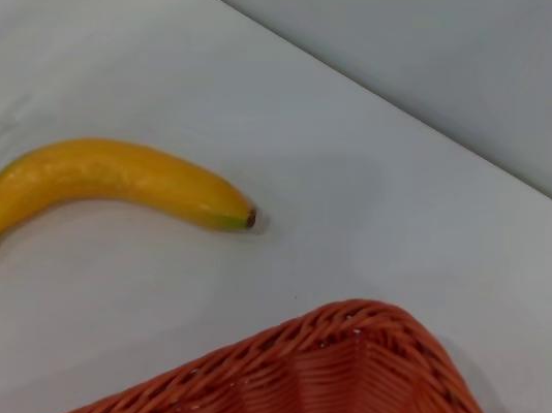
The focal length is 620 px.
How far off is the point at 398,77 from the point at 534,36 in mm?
114

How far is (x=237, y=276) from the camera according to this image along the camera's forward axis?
381 millimetres

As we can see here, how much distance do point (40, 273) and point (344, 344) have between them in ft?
0.723

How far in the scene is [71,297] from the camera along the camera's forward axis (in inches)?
15.15

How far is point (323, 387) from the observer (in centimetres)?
28.2

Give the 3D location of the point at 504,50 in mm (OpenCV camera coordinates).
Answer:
(127, -87, 349)

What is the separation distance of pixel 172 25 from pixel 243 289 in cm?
25.3

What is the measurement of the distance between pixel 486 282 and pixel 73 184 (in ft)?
0.849

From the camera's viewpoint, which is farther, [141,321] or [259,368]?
[141,321]

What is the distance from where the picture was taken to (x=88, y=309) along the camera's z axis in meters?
0.379

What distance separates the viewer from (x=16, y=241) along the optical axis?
414mm

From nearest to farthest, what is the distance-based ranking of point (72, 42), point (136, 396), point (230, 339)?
1. point (136, 396)
2. point (230, 339)
3. point (72, 42)

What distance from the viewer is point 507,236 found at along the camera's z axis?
0.377m

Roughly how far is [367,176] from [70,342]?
21.0 cm

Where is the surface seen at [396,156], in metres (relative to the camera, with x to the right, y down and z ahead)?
(0.081, -0.034, 0.420)

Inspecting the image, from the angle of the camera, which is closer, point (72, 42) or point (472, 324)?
point (472, 324)

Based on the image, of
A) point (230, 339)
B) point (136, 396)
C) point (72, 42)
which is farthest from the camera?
point (72, 42)

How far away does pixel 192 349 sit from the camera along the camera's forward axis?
357 millimetres

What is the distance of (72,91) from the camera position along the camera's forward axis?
19.19 inches

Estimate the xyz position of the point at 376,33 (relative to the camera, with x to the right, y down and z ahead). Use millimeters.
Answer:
(66, -114, 414)

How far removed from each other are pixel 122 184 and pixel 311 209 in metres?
0.120

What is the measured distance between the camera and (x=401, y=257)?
37.7 centimetres

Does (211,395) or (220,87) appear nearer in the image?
(211,395)
